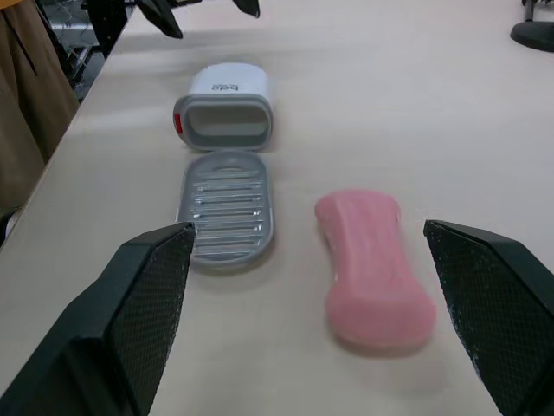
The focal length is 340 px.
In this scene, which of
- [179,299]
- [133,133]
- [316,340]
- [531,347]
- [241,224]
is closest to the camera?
[531,347]

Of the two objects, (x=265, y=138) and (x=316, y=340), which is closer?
(x=316, y=340)

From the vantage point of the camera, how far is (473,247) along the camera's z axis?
7.9 centimetres

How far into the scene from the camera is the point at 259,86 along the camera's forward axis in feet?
0.803

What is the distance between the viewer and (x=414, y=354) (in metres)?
0.123

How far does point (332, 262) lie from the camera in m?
0.158

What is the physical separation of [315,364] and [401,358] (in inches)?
1.24

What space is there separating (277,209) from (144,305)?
126 mm

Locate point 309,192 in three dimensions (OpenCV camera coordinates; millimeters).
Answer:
(18, -9, 197)

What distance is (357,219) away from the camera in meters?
0.166

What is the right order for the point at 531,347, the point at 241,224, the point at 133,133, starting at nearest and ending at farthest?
the point at 531,347, the point at 241,224, the point at 133,133

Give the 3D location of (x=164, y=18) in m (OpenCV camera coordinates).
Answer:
(-0.098, -0.162, 0.286)

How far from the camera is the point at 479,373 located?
0.253 feet

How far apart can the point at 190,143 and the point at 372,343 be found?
18.0 centimetres

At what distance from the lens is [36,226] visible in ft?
0.611

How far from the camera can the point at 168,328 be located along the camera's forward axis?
78mm

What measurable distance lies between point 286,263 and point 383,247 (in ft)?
0.148

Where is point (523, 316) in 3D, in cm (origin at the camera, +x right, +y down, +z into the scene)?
(4.6, 2.0, 6.3)

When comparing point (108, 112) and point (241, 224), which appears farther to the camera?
point (108, 112)

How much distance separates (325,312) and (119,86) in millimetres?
318

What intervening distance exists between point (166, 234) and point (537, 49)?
50.0 centimetres

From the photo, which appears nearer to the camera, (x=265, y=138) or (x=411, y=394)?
(x=411, y=394)

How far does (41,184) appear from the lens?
21.7 centimetres
